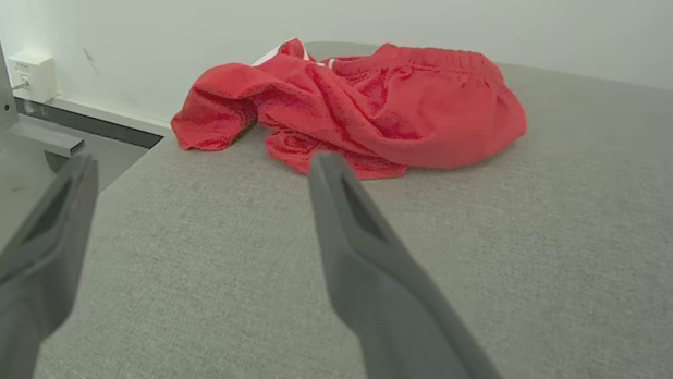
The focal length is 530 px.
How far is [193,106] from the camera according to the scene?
15.84 inches

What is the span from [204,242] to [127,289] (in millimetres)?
56

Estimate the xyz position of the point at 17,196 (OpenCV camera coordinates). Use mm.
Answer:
(-575, 17, 867)

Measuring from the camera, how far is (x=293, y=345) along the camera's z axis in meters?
0.283

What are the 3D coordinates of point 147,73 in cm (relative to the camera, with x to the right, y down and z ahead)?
(-34.1, -21.4, 91.9)

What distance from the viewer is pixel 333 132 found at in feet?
1.227

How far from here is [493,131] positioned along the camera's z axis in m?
0.389

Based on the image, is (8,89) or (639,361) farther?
(8,89)

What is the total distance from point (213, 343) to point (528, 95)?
1.156 ft

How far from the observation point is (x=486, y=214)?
359 mm

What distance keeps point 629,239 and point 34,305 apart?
34.7cm

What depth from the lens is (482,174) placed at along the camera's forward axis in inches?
15.37

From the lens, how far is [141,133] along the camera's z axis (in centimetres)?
98.8

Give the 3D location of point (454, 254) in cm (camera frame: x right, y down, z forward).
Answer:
(6.5, 3.7, 33.3)

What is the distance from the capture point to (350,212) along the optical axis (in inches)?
3.69

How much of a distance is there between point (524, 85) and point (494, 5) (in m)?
0.250

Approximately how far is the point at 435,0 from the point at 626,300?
518mm

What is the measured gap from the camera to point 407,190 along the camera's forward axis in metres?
0.374

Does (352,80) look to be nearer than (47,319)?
No

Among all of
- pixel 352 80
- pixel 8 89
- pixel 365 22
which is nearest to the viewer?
pixel 352 80

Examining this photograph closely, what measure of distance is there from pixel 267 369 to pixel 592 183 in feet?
0.812

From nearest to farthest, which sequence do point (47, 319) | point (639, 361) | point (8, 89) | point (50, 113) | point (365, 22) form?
point (47, 319) < point (639, 361) < point (365, 22) < point (8, 89) < point (50, 113)

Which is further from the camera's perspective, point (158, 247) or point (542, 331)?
point (158, 247)
